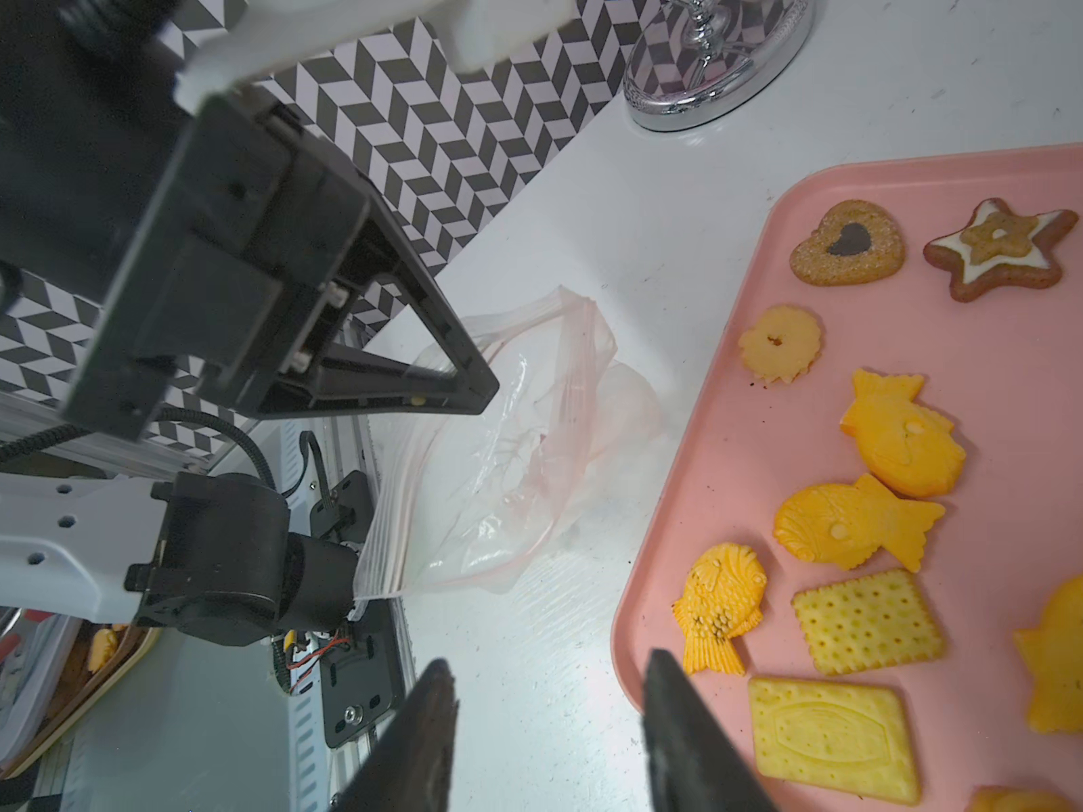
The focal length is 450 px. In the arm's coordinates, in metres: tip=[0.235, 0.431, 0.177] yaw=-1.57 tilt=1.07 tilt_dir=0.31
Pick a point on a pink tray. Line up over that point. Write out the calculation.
Pink tray: at (1000, 337)
Where the gripper would land: (694, 700)
Gap right in the image ≈ 0.161 m
Gap up in the image ≈ 0.135 m
Image right, in the arm's axes = (cos(yaw), sin(yaw)) = (cos(-1.57), sin(-1.57)) = (0.001, -1.000)
Image up, in the arm's axes = (-sin(yaw), cos(yaw)) = (1.000, 0.001)
Move = gap right × image right + gap up × image up = 0.161 × (0.001, -1.000) + 0.135 × (1.000, 0.001) = (0.135, -0.161) m
Target = tip + move = (0.235, 0.431) + (0.135, -0.161) = (0.370, 0.270) m
Length of the move = √(0.135² + (-0.161)²) = 0.210 m
Lined up before the move (within 0.02 m)? 0.210 ≥ 0.02, so no
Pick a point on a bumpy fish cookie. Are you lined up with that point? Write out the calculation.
Bumpy fish cookie: at (717, 603)
Where the gripper would land: (694, 700)
Gap right in the image ≈ 0.018 m
Gap up in the image ≈ 0.038 m
Image right, in the arm's axes = (cos(yaw), sin(yaw)) = (cos(-1.57), sin(-1.57)) = (0.001, -1.000)
Image up, in the arm's axes = (-sin(yaw), cos(yaw)) = (1.000, 0.001)
Move = gap right × image right + gap up × image up = 0.018 × (0.001, -1.000) + 0.038 × (1.000, 0.001) = (0.038, -0.018) m
Target = tip + move = (0.235, 0.431) + (0.038, -0.018) = (0.273, 0.413) m
Length of the move = √(0.038² + (-0.018)²) = 0.042 m
Lined up (within 0.02 m)? 0.042 ≥ 0.02, so no
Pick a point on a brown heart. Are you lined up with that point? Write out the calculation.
Brown heart: at (847, 242)
Where the gripper would land: (694, 700)
Gap right in the image ≈ 0.124 m
Gap up in the image ≈ 0.210 m
Image right, in the arm's axes = (cos(yaw), sin(yaw)) = (cos(-1.57), sin(-1.57)) = (0.001, -1.000)
Image up, in the arm's axes = (-sin(yaw), cos(yaw)) = (1.000, 0.001)
Move = gap right × image right + gap up × image up = 0.124 × (0.001, -1.000) + 0.210 × (1.000, 0.001) = (0.210, -0.124) m
Target = tip + move = (0.235, 0.431) + (0.210, -0.124) = (0.445, 0.307) m
Length of the move = √(0.210² + (-0.124)²) = 0.244 m
Lined up (within 0.02 m)? 0.244 ≥ 0.02, so no
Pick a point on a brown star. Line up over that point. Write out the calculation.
Brown star: at (1000, 245)
Where the gripper would land: (694, 700)
Gap right in the image ≈ 0.175 m
Gap up in the image ≈ 0.176 m
Image right, in the arm's axes = (cos(yaw), sin(yaw)) = (cos(-1.57), sin(-1.57)) = (0.001, -1.000)
Image up, in the arm's axes = (-sin(yaw), cos(yaw)) = (1.000, 0.001)
Move = gap right × image right + gap up × image up = 0.175 × (0.001, -1.000) + 0.176 × (1.000, 0.001) = (0.176, -0.175) m
Target = tip + move = (0.235, 0.431) + (0.176, -0.175) = (0.411, 0.256) m
Length of the move = √(0.176² + (-0.175)²) = 0.248 m
Lined up before the move (within 0.02 m)? 0.248 ≥ 0.02, so no
